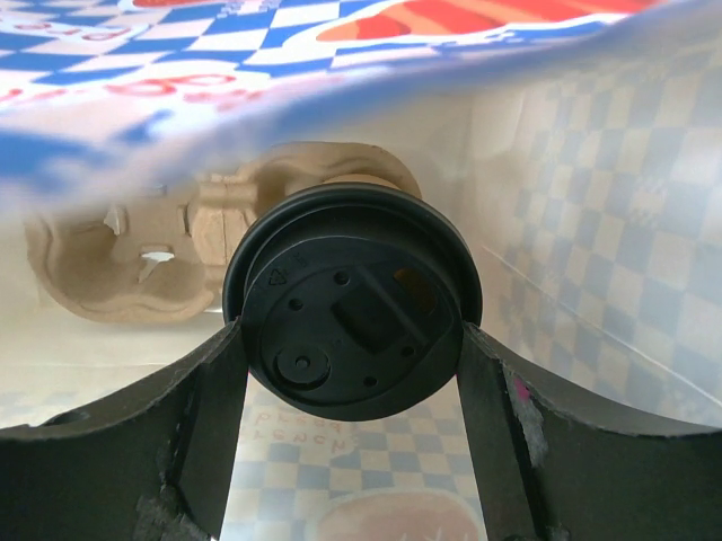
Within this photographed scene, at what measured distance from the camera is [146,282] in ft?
0.91

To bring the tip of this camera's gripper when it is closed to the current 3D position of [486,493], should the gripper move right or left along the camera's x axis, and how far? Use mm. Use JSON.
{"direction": "right", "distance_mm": 35}

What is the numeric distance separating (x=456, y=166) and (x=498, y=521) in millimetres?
217

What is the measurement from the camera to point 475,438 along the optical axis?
0.409ft

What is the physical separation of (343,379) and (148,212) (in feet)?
0.65

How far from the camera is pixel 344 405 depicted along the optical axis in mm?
153

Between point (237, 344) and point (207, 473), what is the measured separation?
0.04 meters

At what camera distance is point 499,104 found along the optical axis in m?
0.27

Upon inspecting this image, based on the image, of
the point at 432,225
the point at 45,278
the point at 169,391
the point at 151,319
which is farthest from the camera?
the point at 151,319

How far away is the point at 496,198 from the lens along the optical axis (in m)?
0.29

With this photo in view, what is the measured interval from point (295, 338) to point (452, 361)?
5.3 centimetres

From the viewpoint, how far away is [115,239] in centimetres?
28.2

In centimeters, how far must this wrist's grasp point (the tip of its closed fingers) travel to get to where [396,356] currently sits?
1.6

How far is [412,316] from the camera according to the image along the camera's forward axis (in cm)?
14.1

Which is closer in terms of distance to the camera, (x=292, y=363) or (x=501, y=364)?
(x=501, y=364)

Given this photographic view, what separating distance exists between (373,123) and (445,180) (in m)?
0.06

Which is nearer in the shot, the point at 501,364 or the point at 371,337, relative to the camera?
the point at 501,364

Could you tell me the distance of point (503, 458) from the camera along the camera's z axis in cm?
10.1

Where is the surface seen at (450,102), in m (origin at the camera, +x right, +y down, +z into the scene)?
(0.056, -0.103, 0.267)

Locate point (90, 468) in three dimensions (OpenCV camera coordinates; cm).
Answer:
(-3.6, 2.7, 5.9)

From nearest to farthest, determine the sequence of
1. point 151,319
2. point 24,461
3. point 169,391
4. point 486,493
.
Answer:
point 24,461, point 169,391, point 486,493, point 151,319

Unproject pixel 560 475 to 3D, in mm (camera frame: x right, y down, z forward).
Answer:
(34, 34, 73)

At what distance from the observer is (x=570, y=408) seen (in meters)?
0.08

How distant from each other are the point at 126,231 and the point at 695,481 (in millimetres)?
304

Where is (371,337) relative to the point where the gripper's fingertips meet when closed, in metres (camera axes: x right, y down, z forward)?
(0.006, 0.001, -0.004)

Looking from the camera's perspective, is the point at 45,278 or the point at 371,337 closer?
the point at 371,337

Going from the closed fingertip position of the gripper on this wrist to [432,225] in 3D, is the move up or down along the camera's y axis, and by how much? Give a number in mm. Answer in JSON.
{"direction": "up", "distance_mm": 35}
